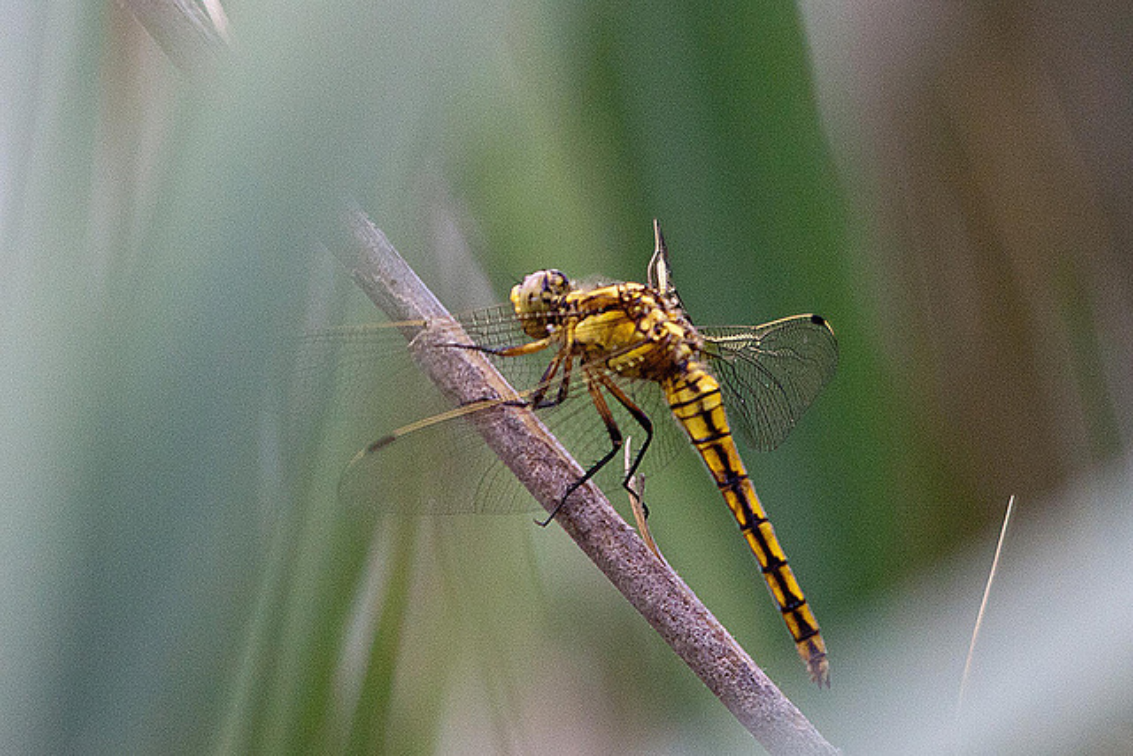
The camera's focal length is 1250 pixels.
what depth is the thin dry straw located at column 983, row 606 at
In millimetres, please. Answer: Maybe 113 mm.
